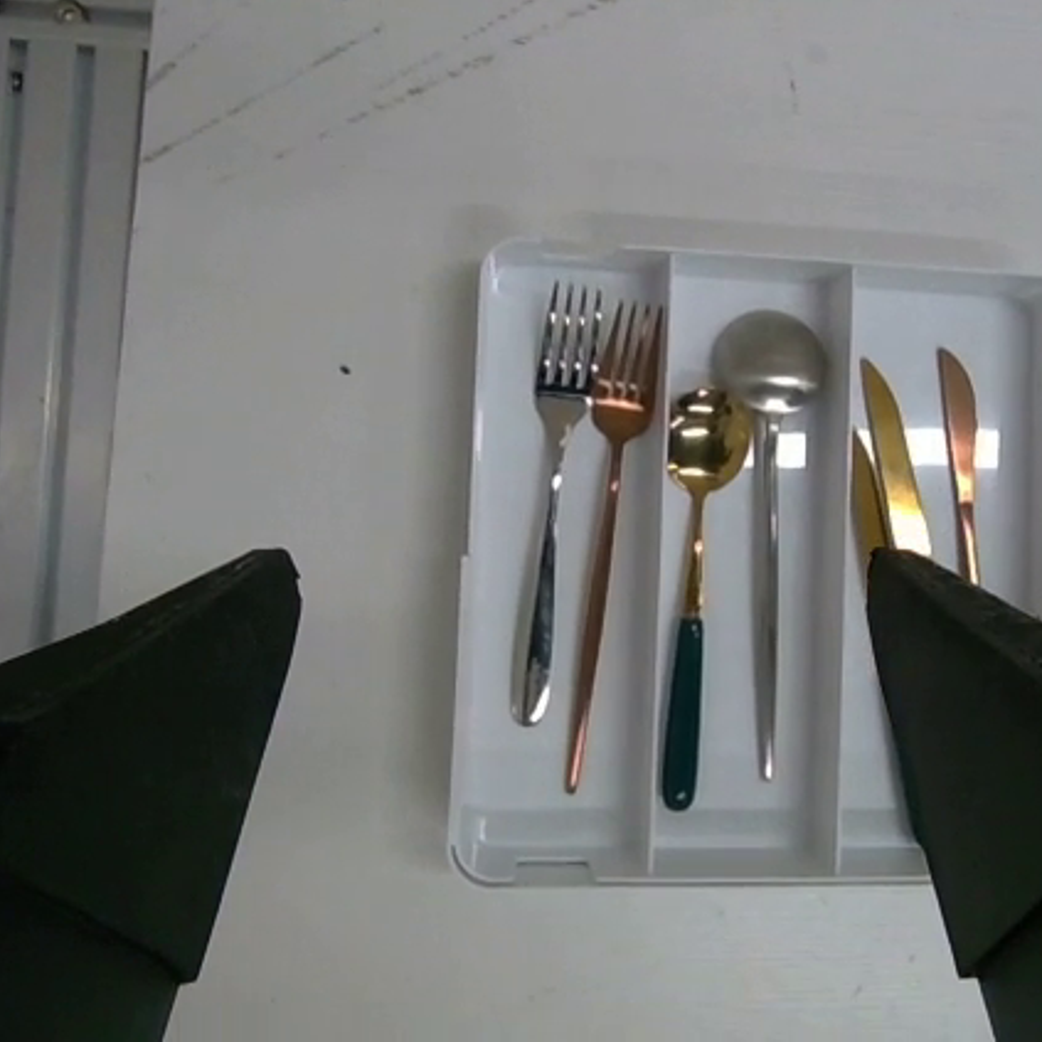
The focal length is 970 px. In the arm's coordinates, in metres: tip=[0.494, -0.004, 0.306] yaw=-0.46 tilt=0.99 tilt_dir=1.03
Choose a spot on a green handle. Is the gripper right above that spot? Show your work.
Green handle: at (681, 752)
Where the gripper would land: (531, 563)
Gap right in the picture ≈ 0.065 m
Gap up in the picture ≈ -0.083 m
Picture right, in the arm's axes = (cos(yaw), sin(yaw)) = (cos(-0.46), sin(-0.46)) = (0.896, -0.444)
Picture up, in the arm's axes = (-sin(yaw), cos(yaw)) = (0.444, 0.896)
Move = gap right × picture right + gap up × picture up = 0.065 × (0.896, -0.444) + (-0.083) × (0.444, 0.896) = (0.021, -0.103) m
New position = tip + move = (0.494, -0.004) + (0.021, -0.103) = (0.515, -0.107) m
Length of the move = √(0.021² + (-0.103)²) = 0.105 m
Lined up (within 0.02 m)? 0.105 ≥ 0.02, so no
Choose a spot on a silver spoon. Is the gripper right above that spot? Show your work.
Silver spoon: at (767, 358)
Where the gripper would land: (531, 563)
Gap right in the picture ≈ 0.105 m
Gap up in the picture ≈ 0.090 m
Picture right, in the arm's axes = (cos(yaw), sin(yaw)) = (cos(-0.46), sin(-0.46)) = (0.896, -0.444)
Picture up, in the arm's axes = (-sin(yaw), cos(yaw)) = (0.444, 0.896)
Move = gap right × picture right + gap up × picture up = 0.105 × (0.896, -0.444) + 0.090 × (0.444, 0.896) = (0.134, 0.034) m
New position = tip + move = (0.494, -0.004) + (0.134, 0.034) = (0.628, 0.030) m
Length of the move = √(0.134² + 0.034²) = 0.138 m
Lined up (within 0.02 m)? 0.138 ≥ 0.02, so no
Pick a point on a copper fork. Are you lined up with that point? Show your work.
Copper fork: at (631, 363)
Where the gripper would land: (531, 563)
Gap right in the picture ≈ 0.045 m
Gap up in the picture ≈ 0.088 m
Picture right, in the arm's axes = (cos(yaw), sin(yaw)) = (cos(-0.46), sin(-0.46)) = (0.896, -0.444)
Picture up, in the arm's axes = (-sin(yaw), cos(yaw)) = (0.444, 0.896)
Move = gap right × picture right + gap up × picture up = 0.045 × (0.896, -0.444) + 0.088 × (0.444, 0.896) = (0.079, 0.059) m
New position = tip + move = (0.494, -0.004) + (0.079, 0.059) = (0.573, 0.055) m
Length of the move = √(0.079² + 0.059²) = 0.099 m
Lined up (within 0.02 m)? 0.099 ≥ 0.02, so no
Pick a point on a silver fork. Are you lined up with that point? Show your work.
Silver fork: at (570, 333)
Where the gripper would land: (531, 563)
Gap right in the picture ≈ 0.017 m
Gap up in the picture ≈ 0.102 m
Picture right, in the arm's axes = (cos(yaw), sin(yaw)) = (cos(-0.46), sin(-0.46)) = (0.896, -0.444)
Picture up, in the arm's axes = (-sin(yaw), cos(yaw)) = (0.444, 0.896)
Move = gap right × picture right + gap up × picture up = 0.017 × (0.896, -0.444) + 0.102 × (0.444, 0.896) = (0.061, 0.084) m
New position = tip + move = (0.494, -0.004) + (0.061, 0.084) = (0.555, 0.080) m
Length of the move = √(0.061² + 0.084²) = 0.104 m
Lined up (within 0.02 m)? 0.104 ≥ 0.02, so no
